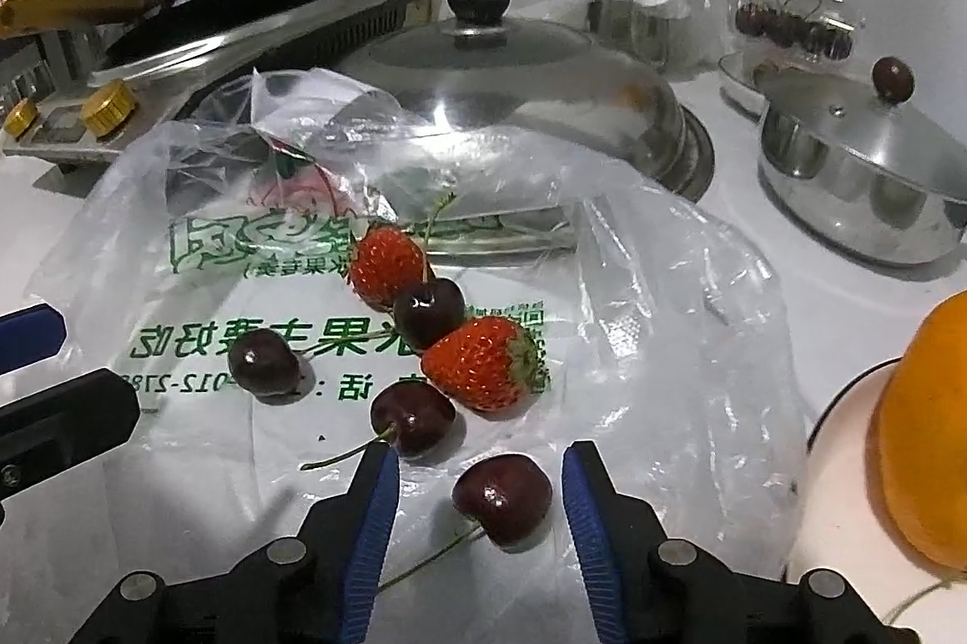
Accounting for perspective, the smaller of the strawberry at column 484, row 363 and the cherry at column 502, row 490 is the cherry.
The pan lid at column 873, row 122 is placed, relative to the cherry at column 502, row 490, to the right in this shot.
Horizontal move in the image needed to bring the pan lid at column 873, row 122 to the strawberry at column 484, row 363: left.
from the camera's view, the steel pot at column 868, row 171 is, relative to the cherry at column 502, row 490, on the right.
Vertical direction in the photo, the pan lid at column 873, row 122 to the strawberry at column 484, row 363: down.
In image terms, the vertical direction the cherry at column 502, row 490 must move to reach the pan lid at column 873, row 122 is up.
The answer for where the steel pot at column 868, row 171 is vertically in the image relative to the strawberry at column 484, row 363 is up.
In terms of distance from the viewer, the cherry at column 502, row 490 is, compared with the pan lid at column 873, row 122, closer.
